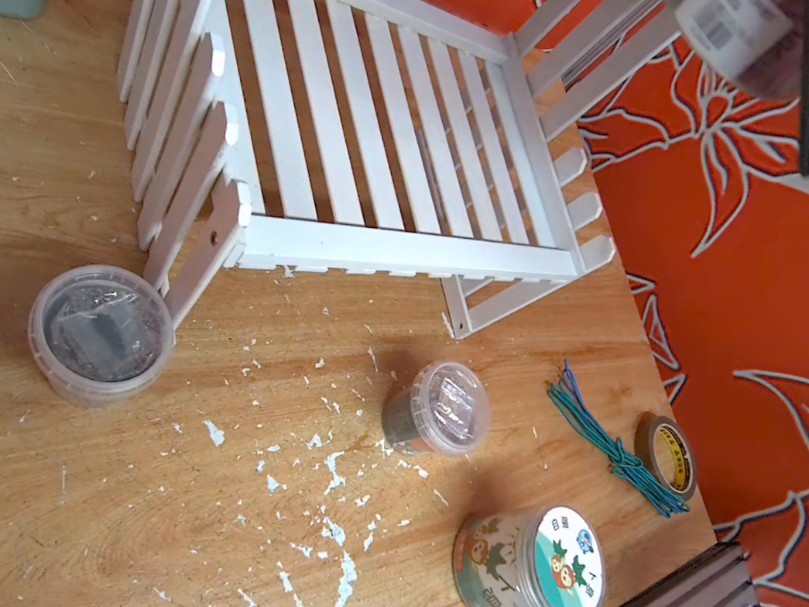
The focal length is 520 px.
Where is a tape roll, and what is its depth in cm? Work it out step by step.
Location: (663, 449)
Edges: (641, 422), (695, 487)
Span in the image = sqrt((695 - 641)**2 + (487 - 422)**2) = 85 px
True span ~ 10.9 cm
Distance = focal length * true span / span in the image = 520 * 10.9 / 85 = 66.7 cm
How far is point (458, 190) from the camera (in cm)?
37.4
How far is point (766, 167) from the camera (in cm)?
66.6
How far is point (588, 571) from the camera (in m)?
0.40
